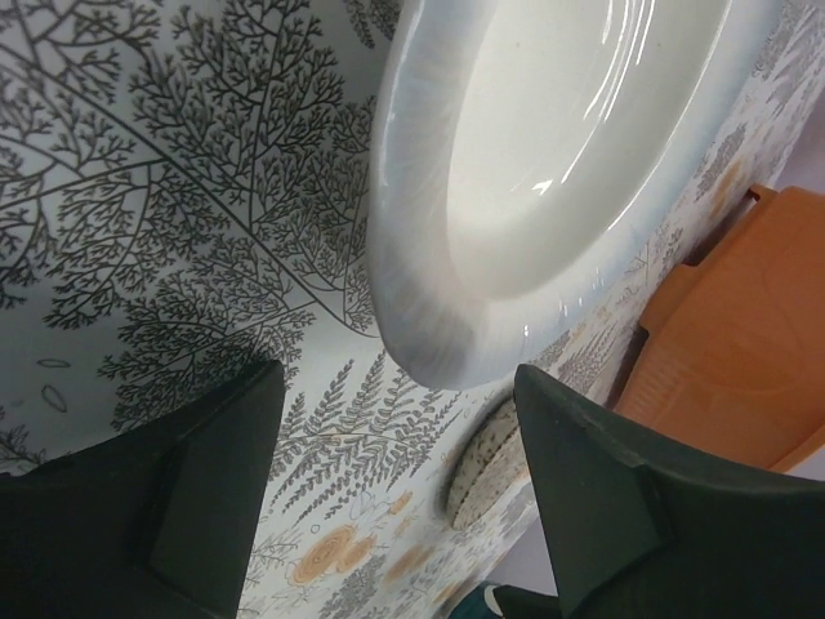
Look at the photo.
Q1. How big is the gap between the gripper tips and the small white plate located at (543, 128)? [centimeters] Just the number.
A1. 9.3

